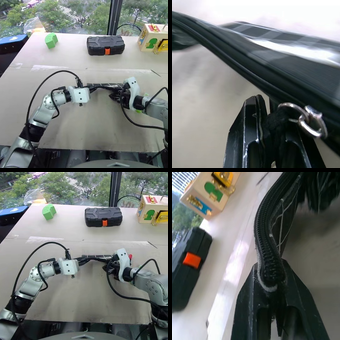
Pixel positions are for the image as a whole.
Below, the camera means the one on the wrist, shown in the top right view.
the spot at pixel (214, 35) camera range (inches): 3.4
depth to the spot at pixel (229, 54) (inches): 3.2
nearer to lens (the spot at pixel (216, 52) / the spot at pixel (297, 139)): spot at pixel (297, 139)
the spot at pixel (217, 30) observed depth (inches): 3.5
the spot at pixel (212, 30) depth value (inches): 3.5
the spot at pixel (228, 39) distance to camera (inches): 3.3
